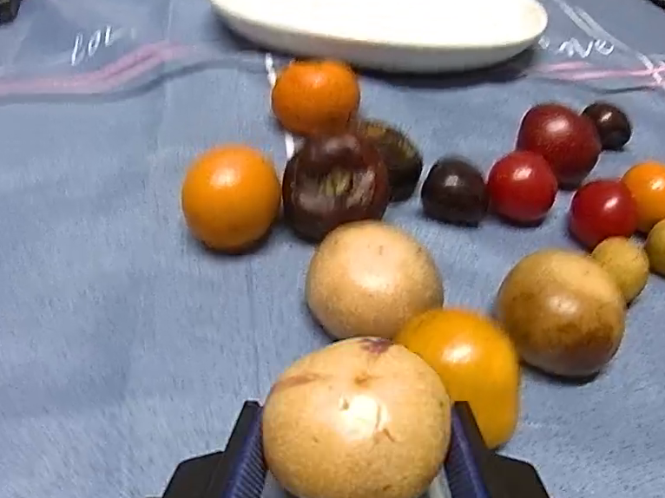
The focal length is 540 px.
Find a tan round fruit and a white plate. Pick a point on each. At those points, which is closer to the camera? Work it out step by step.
Tan round fruit: pixel (355, 418), depth ≈ 10.0 cm
White plate: pixel (385, 11), depth ≈ 39.4 cm
Compare the depths: 10.0 < 39.4
Closer to the camera: tan round fruit
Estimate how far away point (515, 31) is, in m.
0.37
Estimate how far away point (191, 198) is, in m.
0.18
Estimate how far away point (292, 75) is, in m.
0.25
